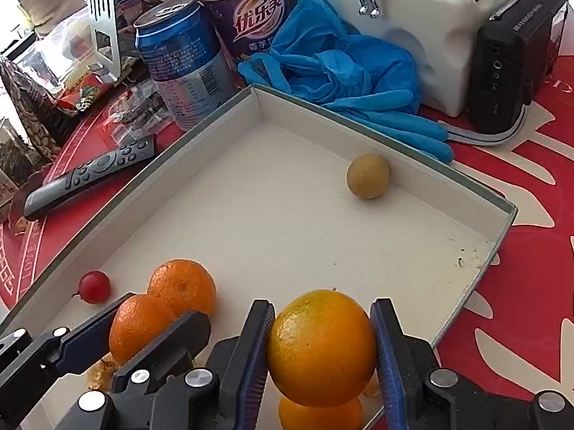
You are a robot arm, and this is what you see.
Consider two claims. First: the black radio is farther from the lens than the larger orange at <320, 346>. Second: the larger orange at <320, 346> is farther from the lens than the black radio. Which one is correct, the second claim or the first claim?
the first claim

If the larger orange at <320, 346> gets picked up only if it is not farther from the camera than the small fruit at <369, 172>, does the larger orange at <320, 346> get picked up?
yes

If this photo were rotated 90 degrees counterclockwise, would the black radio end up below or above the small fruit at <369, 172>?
above

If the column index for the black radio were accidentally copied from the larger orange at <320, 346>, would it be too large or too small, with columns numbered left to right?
too small

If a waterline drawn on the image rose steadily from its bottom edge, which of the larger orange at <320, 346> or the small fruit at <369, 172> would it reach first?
the larger orange

